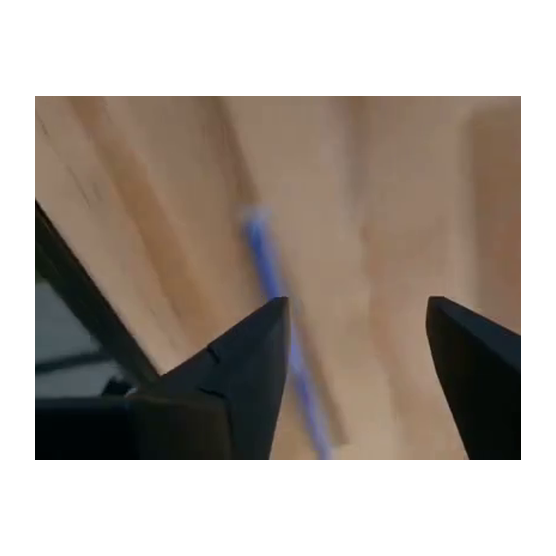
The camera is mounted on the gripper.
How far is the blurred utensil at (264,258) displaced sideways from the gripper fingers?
39 mm left
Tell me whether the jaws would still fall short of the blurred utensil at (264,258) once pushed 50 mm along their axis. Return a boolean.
true
